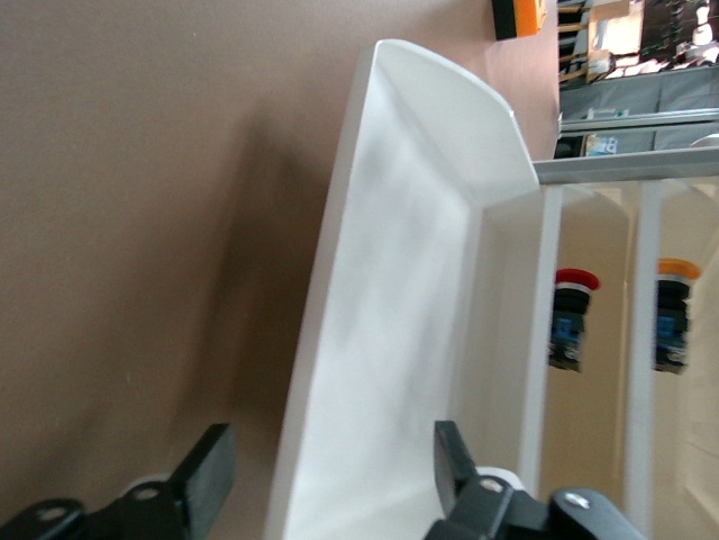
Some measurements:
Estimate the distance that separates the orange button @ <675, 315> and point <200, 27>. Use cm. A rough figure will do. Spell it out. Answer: thirty-five centimetres
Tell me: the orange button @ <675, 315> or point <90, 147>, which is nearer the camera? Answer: point <90, 147>
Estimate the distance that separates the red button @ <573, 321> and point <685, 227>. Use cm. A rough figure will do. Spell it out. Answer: ten centimetres
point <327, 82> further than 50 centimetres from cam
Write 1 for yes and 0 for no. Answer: 0
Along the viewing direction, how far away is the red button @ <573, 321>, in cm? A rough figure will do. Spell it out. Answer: thirty-three centimetres
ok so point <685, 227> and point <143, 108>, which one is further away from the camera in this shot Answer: point <685, 227>
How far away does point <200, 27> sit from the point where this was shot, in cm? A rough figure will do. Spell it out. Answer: twenty-three centimetres
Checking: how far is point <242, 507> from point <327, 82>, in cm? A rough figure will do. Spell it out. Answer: thirty centimetres
